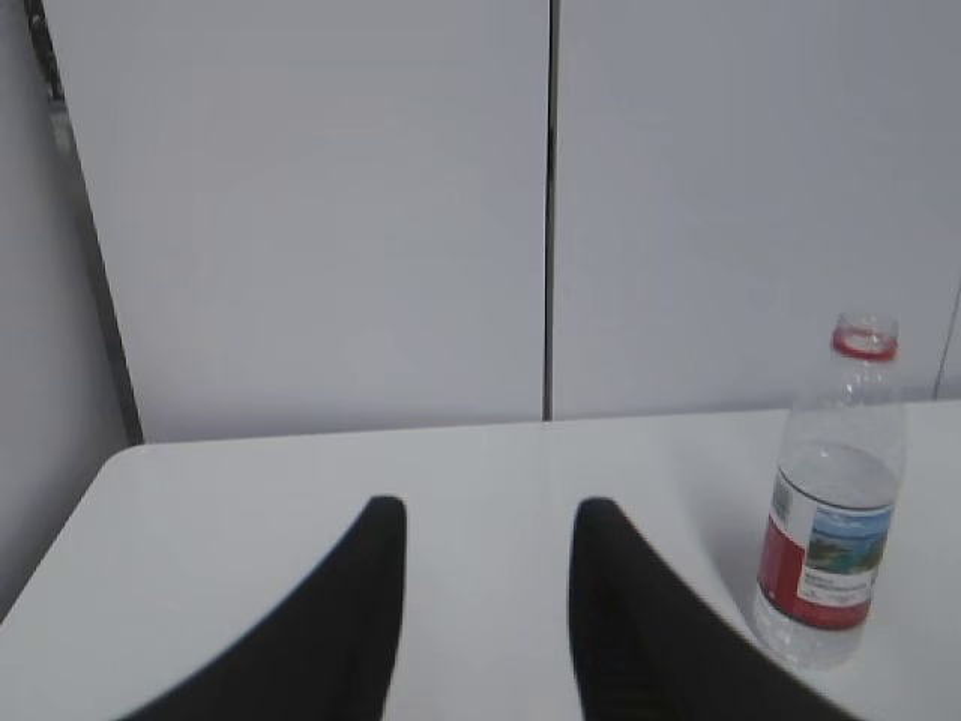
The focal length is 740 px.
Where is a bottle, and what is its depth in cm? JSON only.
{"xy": [846, 431], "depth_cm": 39.6}
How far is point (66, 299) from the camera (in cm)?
64.3
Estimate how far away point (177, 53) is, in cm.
56.1
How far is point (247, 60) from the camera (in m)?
0.566
